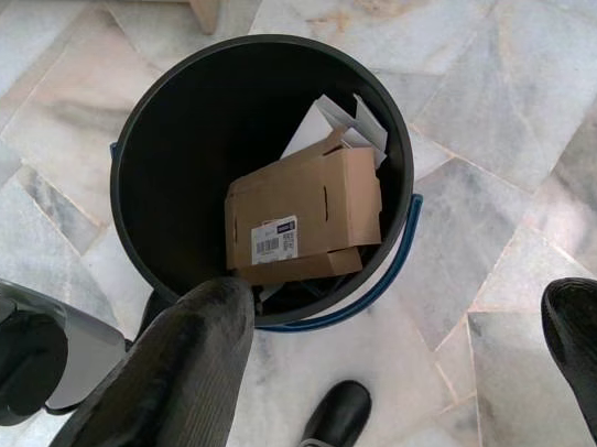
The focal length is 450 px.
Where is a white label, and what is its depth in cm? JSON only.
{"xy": [275, 237], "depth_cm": 54.8}
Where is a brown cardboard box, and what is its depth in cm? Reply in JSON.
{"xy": [300, 214], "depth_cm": 51.3}
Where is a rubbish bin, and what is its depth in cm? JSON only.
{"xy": [221, 115], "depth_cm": 50.6}
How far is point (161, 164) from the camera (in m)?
0.476
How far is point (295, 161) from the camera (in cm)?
51.5
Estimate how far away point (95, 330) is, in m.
0.408
